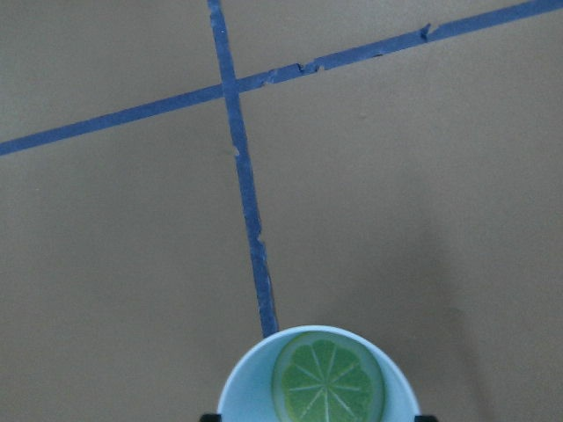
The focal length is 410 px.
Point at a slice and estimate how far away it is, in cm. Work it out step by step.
Position in the image: (327, 380)
Endpoints: (273, 376), (382, 376)
Size in the image = 382 − 273 = 109 px
True size ≈ 6.1 cm
Distance from the camera = focal length × true size / size in the image = 410 × 6.1 / 109 = 22.9 cm
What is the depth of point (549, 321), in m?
0.22
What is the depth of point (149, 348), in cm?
25.5
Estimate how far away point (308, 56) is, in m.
0.27
